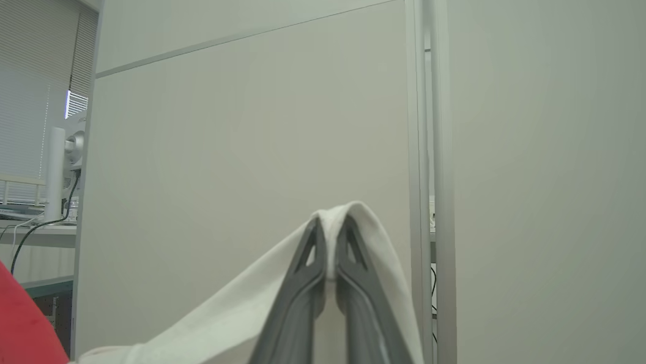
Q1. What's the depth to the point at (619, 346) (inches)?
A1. Roughly 15.9 in from the viewpoint.

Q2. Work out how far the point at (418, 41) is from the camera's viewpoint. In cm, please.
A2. About 59.5 cm.

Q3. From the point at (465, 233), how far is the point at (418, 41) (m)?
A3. It comes to 0.377 m.

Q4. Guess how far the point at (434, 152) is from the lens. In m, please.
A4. Its depth is about 0.556 m.

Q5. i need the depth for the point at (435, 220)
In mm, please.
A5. The camera is 548 mm from the point at (435, 220).

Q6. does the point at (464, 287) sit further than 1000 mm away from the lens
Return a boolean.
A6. false

